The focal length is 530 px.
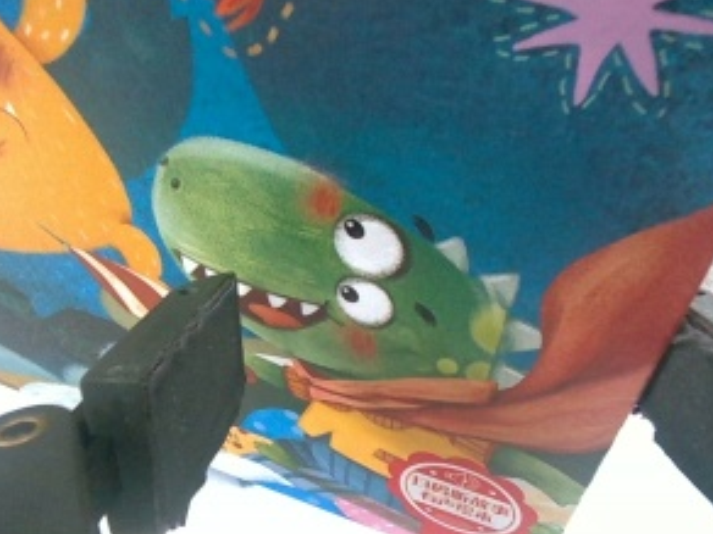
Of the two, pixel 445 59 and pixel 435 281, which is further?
pixel 435 281

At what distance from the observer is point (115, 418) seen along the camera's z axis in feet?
0.21

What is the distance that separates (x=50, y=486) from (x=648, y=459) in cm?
30.1

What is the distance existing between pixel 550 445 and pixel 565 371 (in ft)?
0.07

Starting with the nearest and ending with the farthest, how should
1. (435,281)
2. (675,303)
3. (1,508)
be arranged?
(1,508), (675,303), (435,281)

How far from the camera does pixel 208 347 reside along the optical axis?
3.17 inches

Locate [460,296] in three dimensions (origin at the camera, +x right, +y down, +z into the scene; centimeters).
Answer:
(1.9, 0.5, 9.6)

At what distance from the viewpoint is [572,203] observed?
0.216 feet

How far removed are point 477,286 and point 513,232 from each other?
0.02 m

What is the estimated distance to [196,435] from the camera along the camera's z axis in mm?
76

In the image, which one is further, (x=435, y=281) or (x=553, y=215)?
(x=435, y=281)

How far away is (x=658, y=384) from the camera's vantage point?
0.259 feet

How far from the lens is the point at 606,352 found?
78mm

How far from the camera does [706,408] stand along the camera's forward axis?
2.78 inches

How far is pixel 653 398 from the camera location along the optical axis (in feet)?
0.26

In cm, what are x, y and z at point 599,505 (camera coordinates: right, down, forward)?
(12.0, 11.9, 25.4)

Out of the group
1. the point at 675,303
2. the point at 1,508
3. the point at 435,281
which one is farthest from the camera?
the point at 435,281

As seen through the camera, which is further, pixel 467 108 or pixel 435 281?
pixel 435 281

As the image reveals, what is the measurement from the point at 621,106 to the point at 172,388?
63mm

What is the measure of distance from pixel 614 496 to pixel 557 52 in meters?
0.26

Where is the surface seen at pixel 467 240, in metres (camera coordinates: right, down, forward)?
(0.019, -0.004, 0.089)

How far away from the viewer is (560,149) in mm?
63

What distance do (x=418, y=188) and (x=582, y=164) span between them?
0.03 metres
